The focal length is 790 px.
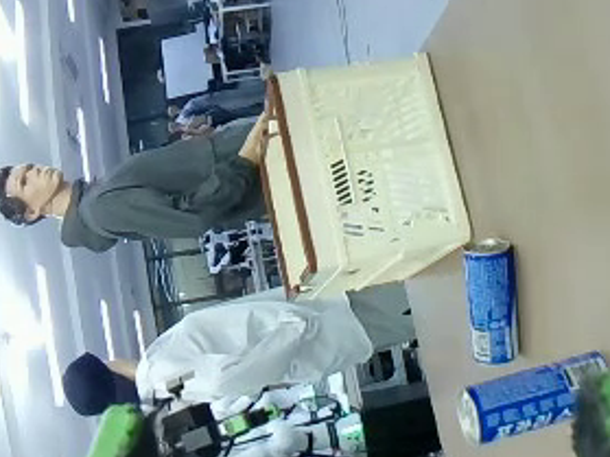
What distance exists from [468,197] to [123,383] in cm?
162.5

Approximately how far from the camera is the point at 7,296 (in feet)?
14.889

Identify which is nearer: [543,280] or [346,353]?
[543,280]

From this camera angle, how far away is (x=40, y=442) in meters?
4.559

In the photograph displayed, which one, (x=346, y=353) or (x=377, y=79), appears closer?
(x=377, y=79)

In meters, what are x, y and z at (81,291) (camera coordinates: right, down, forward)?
(-1.604, 0.461, 5.481)

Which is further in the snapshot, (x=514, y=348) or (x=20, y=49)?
(x=20, y=49)

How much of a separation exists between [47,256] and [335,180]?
4.772 meters

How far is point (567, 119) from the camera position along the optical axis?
634 mm

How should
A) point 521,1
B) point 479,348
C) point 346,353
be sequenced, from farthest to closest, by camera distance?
point 346,353 > point 479,348 > point 521,1

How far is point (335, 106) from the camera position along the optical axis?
36.19 inches

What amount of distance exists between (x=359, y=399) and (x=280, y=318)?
1053mm

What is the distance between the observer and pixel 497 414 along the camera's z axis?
0.644 m

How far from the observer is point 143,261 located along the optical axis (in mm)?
5564

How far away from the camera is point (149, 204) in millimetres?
1956

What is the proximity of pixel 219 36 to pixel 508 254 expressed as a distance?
448.2 cm

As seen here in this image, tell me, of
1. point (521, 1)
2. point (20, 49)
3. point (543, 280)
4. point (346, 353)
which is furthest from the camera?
point (20, 49)

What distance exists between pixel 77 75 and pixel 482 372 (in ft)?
14.916

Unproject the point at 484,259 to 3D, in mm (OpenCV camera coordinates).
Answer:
(185, 33, 798)

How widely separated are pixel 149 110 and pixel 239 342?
326.0 cm

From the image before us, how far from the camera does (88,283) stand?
18.040 ft

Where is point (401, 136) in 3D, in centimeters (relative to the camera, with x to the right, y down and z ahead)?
(11.5, -11.0, 92.9)

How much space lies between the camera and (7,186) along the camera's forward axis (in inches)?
82.57
